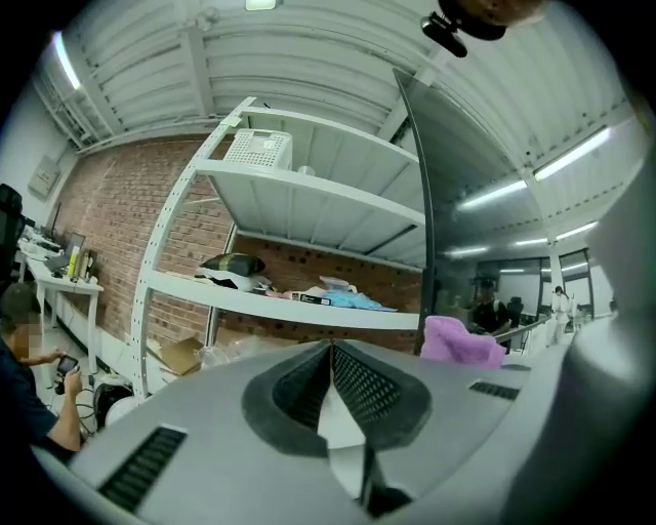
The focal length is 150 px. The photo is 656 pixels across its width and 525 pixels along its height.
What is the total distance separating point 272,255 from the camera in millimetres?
1044

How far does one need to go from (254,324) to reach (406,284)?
4.097 ft

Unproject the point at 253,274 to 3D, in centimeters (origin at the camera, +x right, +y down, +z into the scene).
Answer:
(-38.2, 4.8, 75.0)

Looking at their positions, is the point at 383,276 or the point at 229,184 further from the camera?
the point at 383,276

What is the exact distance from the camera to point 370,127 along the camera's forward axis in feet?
4.447

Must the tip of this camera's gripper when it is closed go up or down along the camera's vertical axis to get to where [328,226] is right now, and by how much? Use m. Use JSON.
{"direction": "up", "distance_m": 0.264}

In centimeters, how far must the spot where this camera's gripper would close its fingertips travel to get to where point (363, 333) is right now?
112.9

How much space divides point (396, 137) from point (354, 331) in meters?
1.899

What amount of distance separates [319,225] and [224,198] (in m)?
0.495

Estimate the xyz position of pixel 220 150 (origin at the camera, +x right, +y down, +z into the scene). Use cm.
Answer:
(-105.6, -113.5, 113.7)

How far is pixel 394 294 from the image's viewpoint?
1.231 meters

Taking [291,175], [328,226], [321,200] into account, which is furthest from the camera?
[328,226]

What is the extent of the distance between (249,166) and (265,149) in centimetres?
12.1

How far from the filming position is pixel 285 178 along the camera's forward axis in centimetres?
47.3

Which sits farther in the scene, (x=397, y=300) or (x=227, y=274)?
(x=397, y=300)

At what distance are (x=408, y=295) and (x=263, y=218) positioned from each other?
1.278m

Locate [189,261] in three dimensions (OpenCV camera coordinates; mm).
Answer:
(-987, -22, 884)

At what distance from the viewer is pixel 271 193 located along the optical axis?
0.589 m

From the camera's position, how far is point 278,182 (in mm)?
474

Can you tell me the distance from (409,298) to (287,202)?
48.61 inches

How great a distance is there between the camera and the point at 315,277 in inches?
43.07

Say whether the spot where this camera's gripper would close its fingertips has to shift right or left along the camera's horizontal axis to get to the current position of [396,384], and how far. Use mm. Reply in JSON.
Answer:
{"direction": "right", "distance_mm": 22}

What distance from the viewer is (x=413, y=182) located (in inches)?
34.31

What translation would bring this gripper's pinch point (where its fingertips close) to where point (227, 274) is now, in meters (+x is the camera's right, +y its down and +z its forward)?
(-0.455, -0.012, 0.505)

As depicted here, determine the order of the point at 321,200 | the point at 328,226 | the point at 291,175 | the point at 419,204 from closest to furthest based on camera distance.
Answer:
the point at 291,175 < the point at 321,200 < the point at 328,226 < the point at 419,204

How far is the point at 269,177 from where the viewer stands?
45.9 centimetres

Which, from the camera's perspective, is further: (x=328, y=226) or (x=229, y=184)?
(x=328, y=226)
